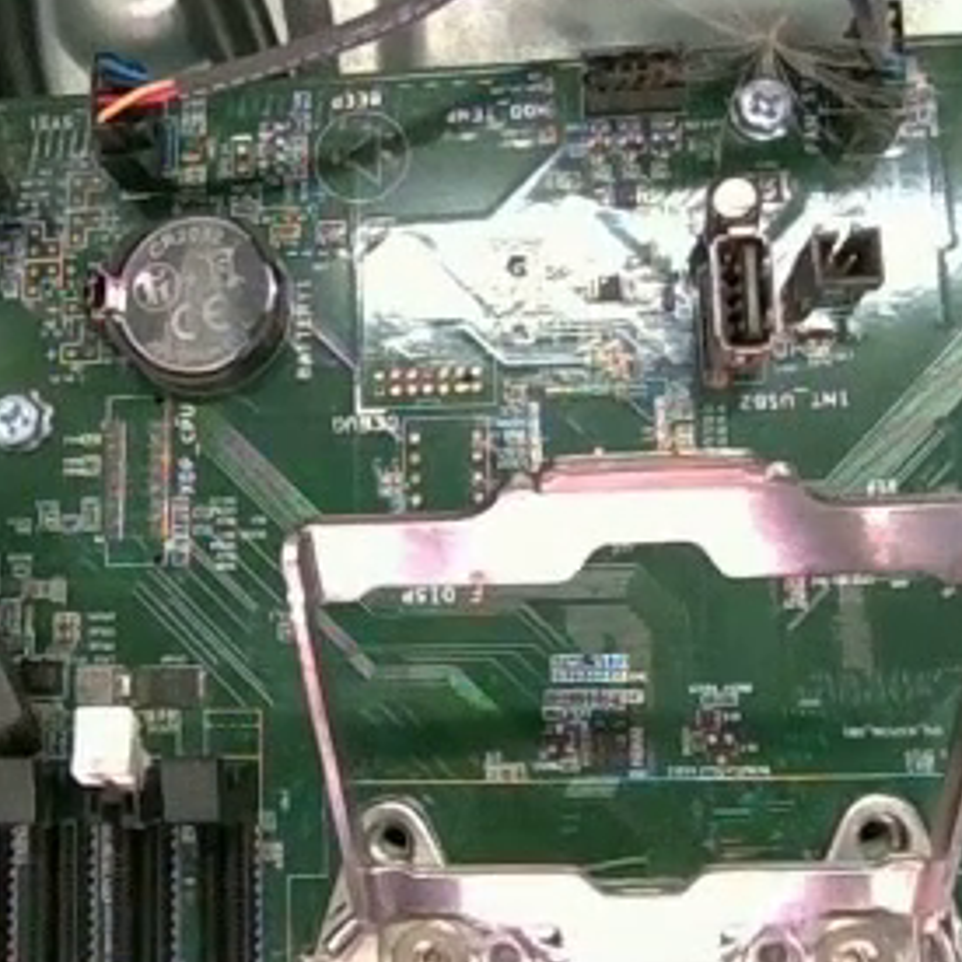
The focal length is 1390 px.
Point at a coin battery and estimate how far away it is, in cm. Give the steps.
Pixel: (201, 295)
Opposite edges: (138, 237), (258, 369)
Size in the image = sqrt((258 - 138)^2 + (369 - 237)^2) = 178 px
Physical size ≈ 2.2 cm
Depth = focal length * physical size / size in the image = 1390 * 2.2 / 178 = 17.2 cm
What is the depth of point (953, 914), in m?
0.153
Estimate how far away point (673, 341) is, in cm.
16.8
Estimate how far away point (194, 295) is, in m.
0.169
